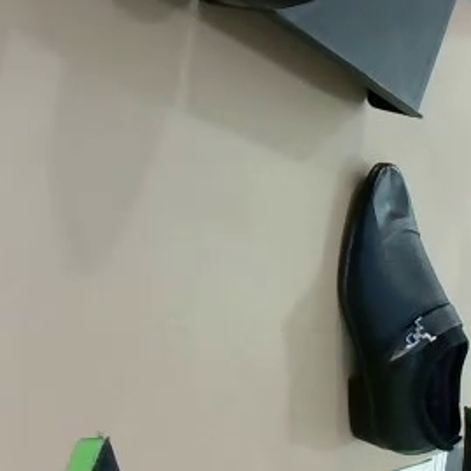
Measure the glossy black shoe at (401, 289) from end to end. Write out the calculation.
Physical size ≈ 26.7 cm
Edges: (391, 166), (415, 452)
Apparent size = √((415 - 391)² + (452 - 166)²) = 287 px
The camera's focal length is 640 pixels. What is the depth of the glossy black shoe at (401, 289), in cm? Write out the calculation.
Depth = focal length · physical size / apparent size = 640 · 26.7 / 287 = 59.5 cm
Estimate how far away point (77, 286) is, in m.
0.364
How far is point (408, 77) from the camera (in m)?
0.521
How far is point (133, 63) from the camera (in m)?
0.385
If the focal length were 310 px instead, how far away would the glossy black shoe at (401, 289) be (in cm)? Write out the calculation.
Depth = focal length · physical size / apparent size = 310 · 26.7 / 287 = 28.8 cm
